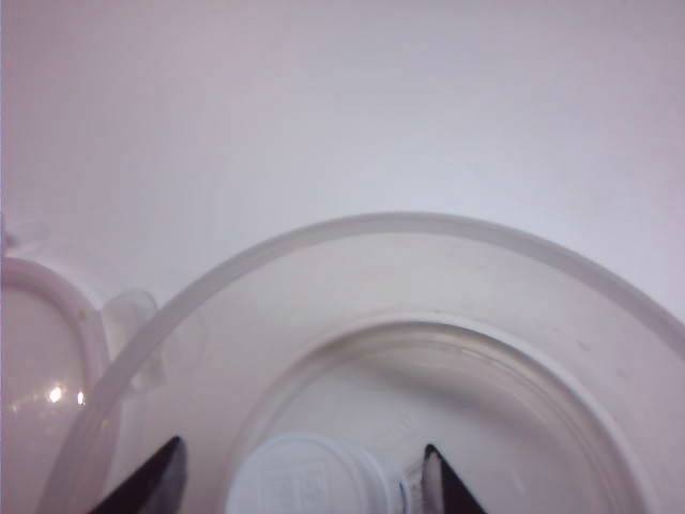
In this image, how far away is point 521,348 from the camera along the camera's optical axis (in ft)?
0.539

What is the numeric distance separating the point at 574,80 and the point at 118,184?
21.2 cm

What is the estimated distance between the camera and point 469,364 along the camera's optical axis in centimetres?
16.7

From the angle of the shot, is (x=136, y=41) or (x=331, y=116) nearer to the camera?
(x=331, y=116)

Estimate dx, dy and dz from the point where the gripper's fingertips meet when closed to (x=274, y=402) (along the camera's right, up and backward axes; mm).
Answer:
(-18, -16, -83)

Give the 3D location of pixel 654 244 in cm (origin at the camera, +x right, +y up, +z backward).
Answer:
(10.4, 0.4, -16.7)

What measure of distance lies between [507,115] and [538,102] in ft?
0.043

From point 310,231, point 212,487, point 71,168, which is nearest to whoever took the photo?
point 212,487

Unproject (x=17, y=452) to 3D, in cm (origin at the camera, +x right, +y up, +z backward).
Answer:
(-13.2, -7.8, -19.3)

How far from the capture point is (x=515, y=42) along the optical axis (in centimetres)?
21.4

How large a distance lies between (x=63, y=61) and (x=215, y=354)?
218mm

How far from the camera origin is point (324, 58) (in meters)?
0.239

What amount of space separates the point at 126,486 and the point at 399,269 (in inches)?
4.91

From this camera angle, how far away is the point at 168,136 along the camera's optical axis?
245 mm

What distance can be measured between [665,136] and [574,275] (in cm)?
6.5

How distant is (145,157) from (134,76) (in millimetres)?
59

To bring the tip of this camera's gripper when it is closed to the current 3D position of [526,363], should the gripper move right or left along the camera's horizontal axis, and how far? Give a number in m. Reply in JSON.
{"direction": "right", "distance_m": 0.068}

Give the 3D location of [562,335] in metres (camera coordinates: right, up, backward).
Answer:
(0.071, -0.027, -0.163)

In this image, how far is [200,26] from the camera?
0.891ft

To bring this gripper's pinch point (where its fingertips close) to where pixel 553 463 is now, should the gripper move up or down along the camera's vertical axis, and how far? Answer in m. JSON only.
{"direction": "down", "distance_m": 0.026}

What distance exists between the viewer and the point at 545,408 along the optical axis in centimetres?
15.6

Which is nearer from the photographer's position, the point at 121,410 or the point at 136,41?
the point at 121,410

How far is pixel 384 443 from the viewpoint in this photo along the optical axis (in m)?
0.163

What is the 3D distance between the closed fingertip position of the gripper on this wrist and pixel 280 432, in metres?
0.083

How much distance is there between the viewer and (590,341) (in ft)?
0.525

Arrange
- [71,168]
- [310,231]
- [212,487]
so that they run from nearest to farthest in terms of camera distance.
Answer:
[212,487] → [310,231] → [71,168]

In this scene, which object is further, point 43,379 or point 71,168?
point 71,168
